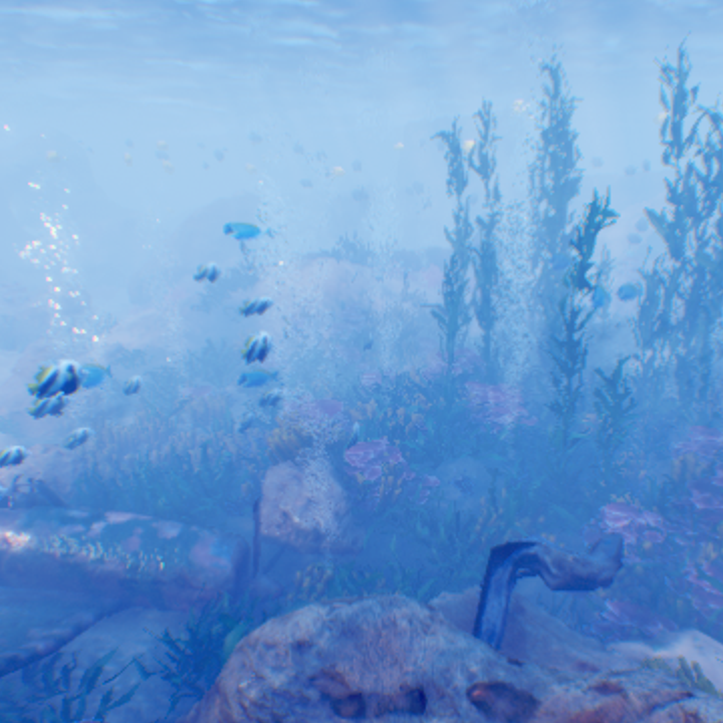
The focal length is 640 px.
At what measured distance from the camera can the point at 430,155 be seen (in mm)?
50870

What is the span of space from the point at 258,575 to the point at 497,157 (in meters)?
43.6

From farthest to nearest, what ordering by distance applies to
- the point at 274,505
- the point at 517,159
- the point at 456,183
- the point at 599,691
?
the point at 517,159 > the point at 456,183 > the point at 274,505 > the point at 599,691

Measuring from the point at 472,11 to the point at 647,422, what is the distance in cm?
1992

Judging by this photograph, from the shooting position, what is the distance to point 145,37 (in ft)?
102

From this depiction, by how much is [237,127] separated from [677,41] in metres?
52.0

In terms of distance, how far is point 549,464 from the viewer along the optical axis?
1231 centimetres

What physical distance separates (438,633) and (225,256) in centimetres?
3404

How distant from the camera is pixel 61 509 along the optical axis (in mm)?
10563

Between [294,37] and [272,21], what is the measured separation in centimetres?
318

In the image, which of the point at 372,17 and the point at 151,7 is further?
the point at 372,17

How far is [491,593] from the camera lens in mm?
7638

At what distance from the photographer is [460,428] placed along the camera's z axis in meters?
14.6

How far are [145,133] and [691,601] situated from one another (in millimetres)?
82751

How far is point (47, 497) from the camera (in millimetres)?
10646

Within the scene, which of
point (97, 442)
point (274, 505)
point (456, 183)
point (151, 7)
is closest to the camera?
point (274, 505)

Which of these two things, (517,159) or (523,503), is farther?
(517,159)

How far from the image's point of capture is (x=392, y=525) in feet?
40.6

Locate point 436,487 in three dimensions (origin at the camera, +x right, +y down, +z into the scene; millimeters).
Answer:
(1583, 2661, 13018)

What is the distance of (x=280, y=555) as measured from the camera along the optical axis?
11.6 meters

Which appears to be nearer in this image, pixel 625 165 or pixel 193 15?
pixel 193 15

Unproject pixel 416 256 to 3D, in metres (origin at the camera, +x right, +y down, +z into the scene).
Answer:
(2.69, -4.74, 30.85)

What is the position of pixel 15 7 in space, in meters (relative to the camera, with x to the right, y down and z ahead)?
(-12.58, -12.72, 25.93)
